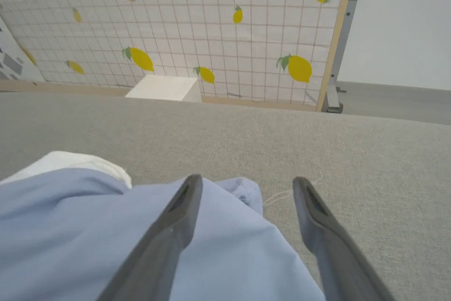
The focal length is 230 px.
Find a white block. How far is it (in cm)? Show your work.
Position in the image: (171, 88)
Opposite edges: (135, 85), (200, 90)
Size in pixels = √((200 - 135)² + (90 - 85)²) = 65 px
Real size ≈ 24.0 cm
Distance from the camera = focal length · real size / size in pixels = 230 · 24.0 / 65 = 84.9 cm
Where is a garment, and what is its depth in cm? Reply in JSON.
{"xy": [41, 235], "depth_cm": 18.0}
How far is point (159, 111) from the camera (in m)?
0.35
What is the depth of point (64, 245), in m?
0.18
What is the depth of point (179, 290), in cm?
16.2
